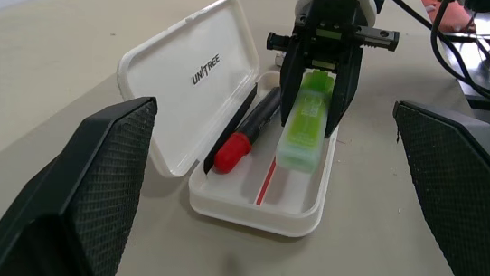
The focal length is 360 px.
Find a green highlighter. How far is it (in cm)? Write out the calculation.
Pixel: (306, 122)
Edge pixels: (288, 116), (326, 124)
Size in the image = sqrt((326 - 288)^2 + (124 - 116)^2) = 39 px
Physical size ≈ 2.4 cm
Distance from the camera = focal length * physical size / size in the image = 360 * 2.4 / 39 = 22.2 cm
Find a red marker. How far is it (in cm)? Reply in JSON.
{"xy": [242, 138], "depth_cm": 26.7}
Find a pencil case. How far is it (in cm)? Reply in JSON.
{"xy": [307, 198], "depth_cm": 22.5}
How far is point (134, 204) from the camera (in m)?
0.083
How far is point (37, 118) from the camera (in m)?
0.326
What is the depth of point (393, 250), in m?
0.193
